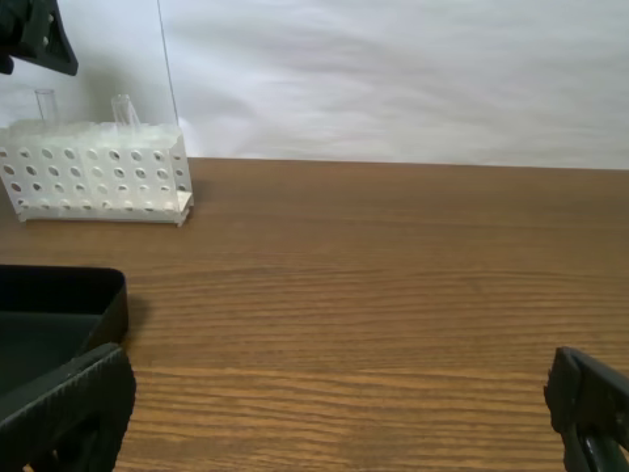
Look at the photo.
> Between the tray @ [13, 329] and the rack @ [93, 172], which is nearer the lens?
The tray.
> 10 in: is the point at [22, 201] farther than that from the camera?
Yes.
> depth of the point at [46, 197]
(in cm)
48 cm.
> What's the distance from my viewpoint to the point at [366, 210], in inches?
20 in.
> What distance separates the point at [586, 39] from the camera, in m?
0.52 m.
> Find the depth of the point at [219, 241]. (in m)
0.45 m.
